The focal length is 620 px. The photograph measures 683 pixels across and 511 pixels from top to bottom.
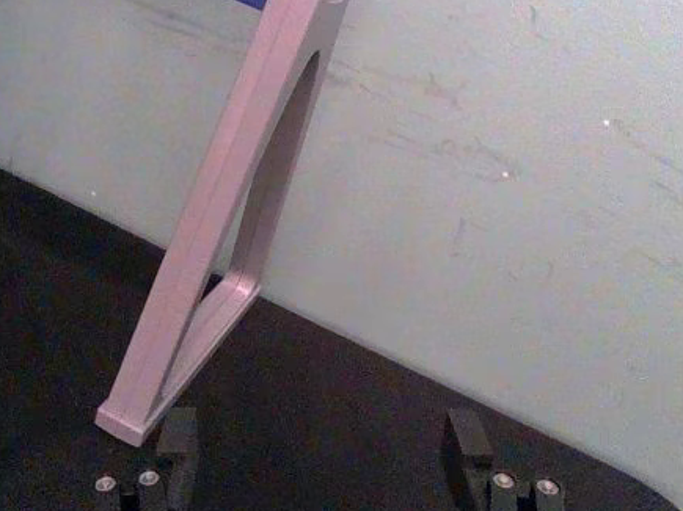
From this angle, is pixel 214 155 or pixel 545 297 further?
pixel 545 297

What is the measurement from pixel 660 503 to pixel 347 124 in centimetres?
32.1

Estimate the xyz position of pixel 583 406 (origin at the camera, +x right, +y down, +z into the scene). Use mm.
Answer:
(163, 102, 435)

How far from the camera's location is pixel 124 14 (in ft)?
1.304

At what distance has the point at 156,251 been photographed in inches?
17.48

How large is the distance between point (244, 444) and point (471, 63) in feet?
0.827

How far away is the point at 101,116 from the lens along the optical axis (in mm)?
429

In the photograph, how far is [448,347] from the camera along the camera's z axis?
1.435 ft

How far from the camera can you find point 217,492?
0.951 feet

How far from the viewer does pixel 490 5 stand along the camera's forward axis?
1.164ft

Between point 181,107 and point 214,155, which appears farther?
point 181,107

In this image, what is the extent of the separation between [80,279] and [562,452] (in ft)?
1.110

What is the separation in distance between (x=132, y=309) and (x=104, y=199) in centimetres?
11.8

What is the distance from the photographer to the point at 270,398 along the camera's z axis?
1.178 feet

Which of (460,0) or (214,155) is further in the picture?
(460,0)

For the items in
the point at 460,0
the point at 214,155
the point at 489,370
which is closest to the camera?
the point at 214,155

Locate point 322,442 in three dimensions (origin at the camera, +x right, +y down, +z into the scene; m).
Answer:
(-0.011, 0.104, 0.346)

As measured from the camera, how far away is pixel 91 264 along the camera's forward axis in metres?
0.400

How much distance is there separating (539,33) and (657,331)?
0.202 m

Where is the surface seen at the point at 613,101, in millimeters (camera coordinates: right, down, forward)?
(155, -89, 363)

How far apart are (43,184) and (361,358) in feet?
0.904

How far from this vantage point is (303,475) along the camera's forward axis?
0.321 m

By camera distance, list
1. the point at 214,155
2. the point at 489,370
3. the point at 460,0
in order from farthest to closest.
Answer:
the point at 489,370, the point at 460,0, the point at 214,155
